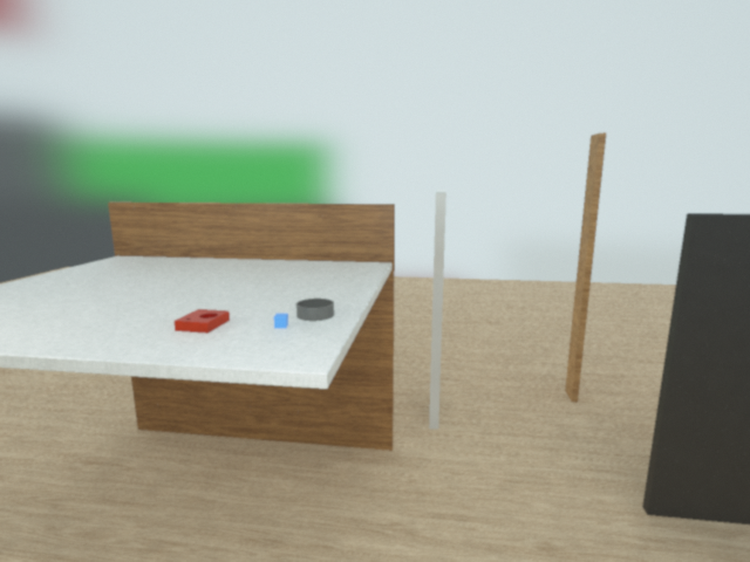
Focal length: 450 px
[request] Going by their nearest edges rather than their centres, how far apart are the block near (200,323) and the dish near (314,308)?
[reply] 16 cm.
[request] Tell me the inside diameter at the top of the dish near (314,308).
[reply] 9 cm.
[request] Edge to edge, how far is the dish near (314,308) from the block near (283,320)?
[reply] 4 cm.
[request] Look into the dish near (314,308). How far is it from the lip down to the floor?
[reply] 3 cm.
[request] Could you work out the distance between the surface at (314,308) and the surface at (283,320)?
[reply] 9 cm.
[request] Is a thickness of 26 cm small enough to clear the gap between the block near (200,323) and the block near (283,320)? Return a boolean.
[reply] False
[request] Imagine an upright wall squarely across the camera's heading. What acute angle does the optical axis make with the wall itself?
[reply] 77 degrees.
